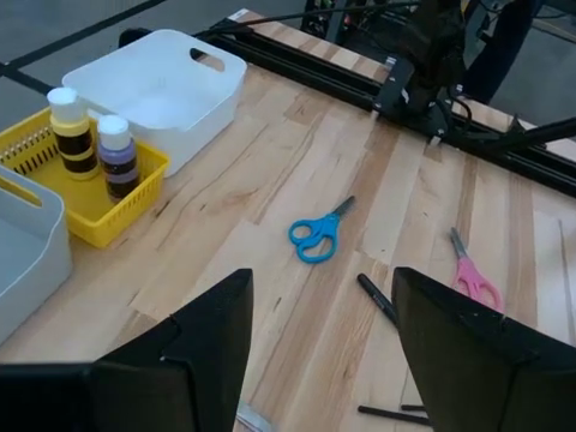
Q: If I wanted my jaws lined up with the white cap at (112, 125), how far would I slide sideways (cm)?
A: Just about 17.7cm left.
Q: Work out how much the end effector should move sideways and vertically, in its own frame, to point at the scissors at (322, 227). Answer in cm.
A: Move the gripper 2.1cm right and 10.8cm down.
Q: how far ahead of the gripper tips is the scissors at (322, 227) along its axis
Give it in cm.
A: Roughly 32.8cm ahead of the tips.
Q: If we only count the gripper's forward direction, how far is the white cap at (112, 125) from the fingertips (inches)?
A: Still 10.4in.
